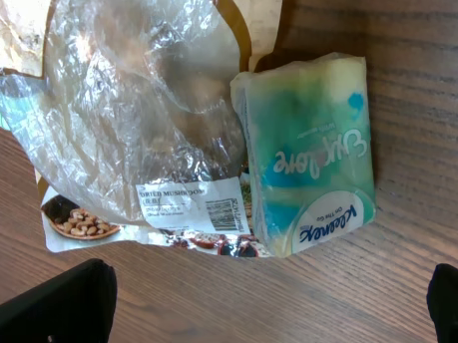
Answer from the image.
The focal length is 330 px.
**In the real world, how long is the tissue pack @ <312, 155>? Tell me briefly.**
Around 7.3cm long.

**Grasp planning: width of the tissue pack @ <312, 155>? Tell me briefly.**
The tissue pack @ <312, 155>: about 5.1cm.

